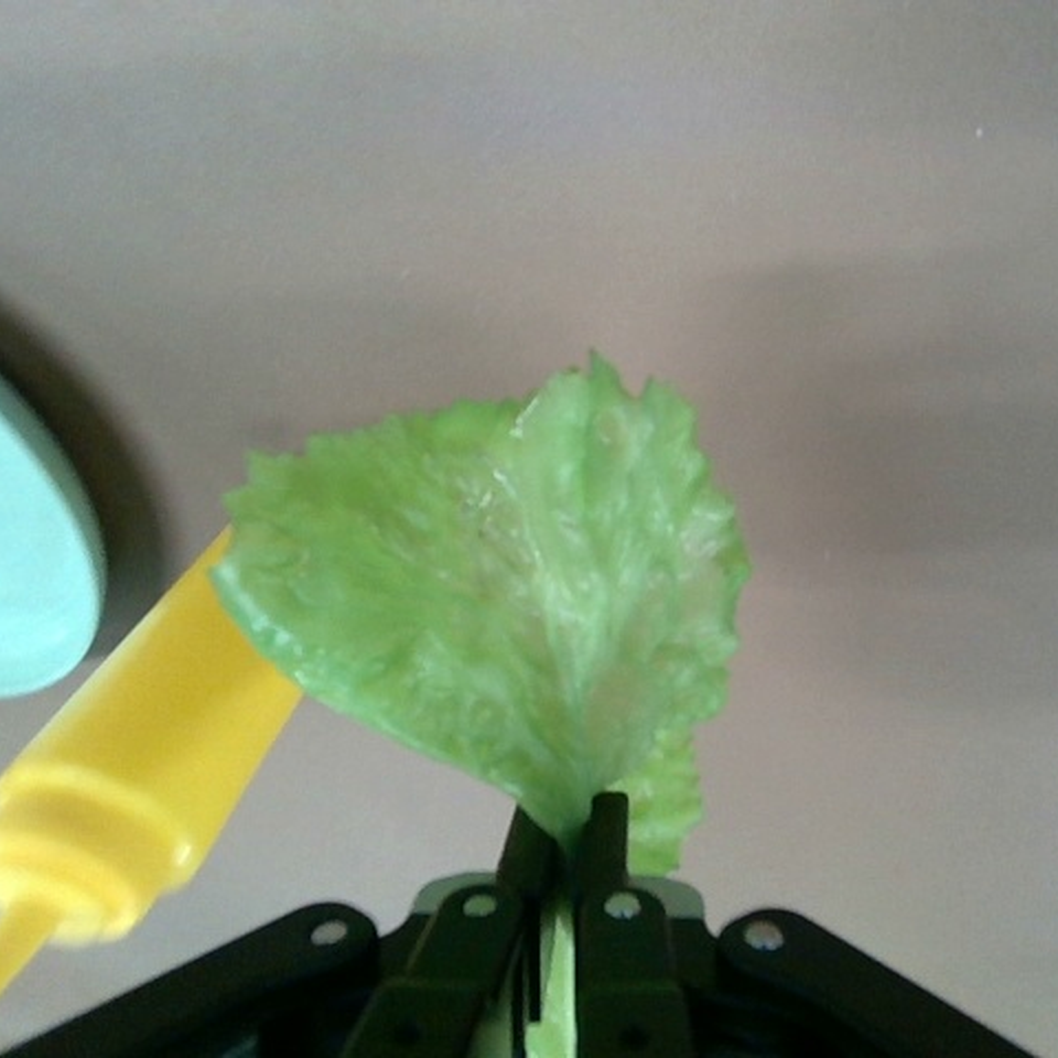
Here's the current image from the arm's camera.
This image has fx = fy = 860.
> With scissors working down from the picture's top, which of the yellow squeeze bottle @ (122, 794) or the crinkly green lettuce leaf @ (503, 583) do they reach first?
the crinkly green lettuce leaf
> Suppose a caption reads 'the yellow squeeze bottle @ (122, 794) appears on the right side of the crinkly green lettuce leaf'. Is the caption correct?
no
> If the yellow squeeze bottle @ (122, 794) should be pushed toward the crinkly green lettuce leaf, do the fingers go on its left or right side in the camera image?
left
